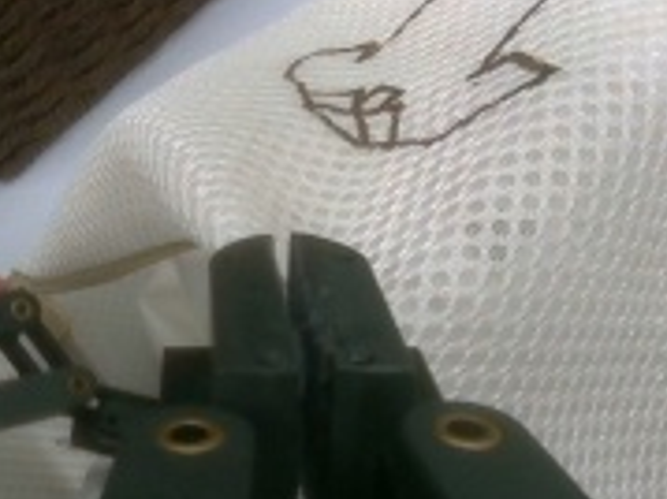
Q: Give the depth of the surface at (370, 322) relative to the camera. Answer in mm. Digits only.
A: 87
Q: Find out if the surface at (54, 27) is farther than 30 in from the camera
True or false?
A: false
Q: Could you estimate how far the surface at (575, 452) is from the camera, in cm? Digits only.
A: 14.7
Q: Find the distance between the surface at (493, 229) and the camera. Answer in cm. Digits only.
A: 13.2
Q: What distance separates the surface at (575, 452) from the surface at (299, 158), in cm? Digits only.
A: 7.0
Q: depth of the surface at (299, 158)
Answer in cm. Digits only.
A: 14.9
